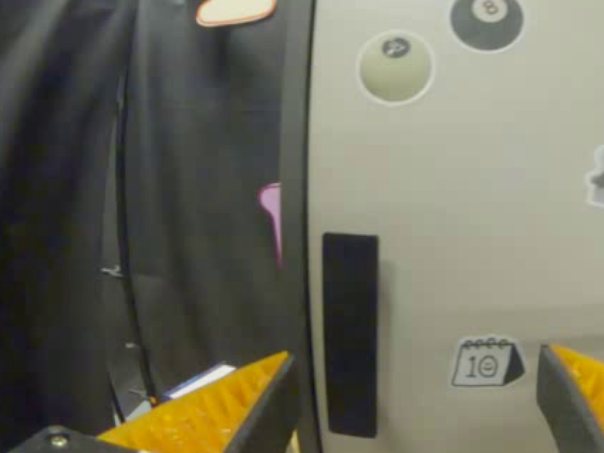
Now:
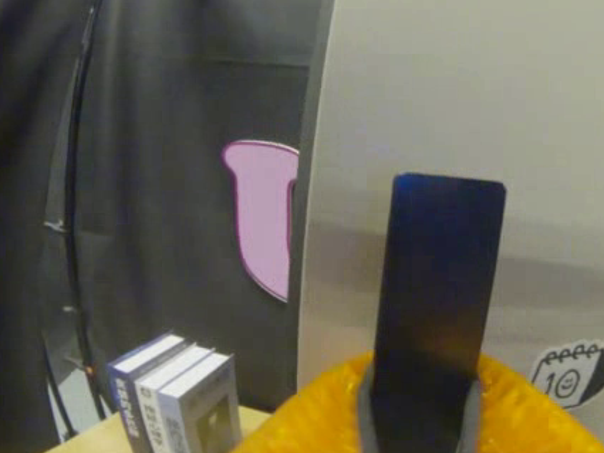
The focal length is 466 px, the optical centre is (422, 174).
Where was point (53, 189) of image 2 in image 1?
[106, 236]
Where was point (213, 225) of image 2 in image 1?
[257, 263]
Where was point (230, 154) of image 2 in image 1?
[266, 196]
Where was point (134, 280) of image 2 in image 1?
[188, 316]
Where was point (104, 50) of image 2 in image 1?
[139, 107]
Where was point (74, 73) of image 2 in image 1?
[114, 129]
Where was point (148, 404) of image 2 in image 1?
hidden
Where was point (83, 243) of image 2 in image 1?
[139, 286]
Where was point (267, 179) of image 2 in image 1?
hidden
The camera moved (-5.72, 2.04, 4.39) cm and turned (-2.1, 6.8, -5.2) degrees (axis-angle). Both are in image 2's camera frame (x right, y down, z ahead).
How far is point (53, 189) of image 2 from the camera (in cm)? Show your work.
Same point in image 1: (106, 236)
Lens distortion: too large to triangulate
Estimated depth ≈ 64.7 cm
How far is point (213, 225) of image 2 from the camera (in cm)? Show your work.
Same point in image 1: (257, 263)
Lens distortion: too large to triangulate
Estimated depth ≈ 65.8 cm
